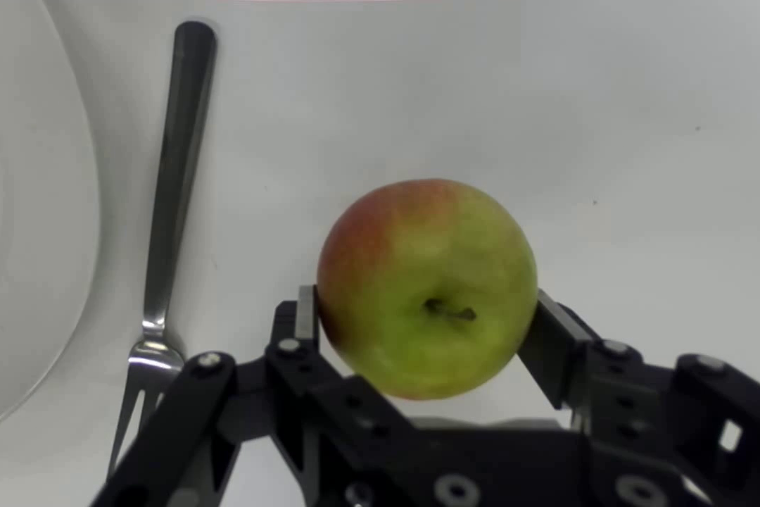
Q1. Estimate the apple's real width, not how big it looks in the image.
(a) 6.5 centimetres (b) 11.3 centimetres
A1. a

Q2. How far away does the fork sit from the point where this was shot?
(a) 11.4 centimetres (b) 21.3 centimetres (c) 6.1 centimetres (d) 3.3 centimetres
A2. b

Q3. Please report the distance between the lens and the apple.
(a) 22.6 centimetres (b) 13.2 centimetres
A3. b

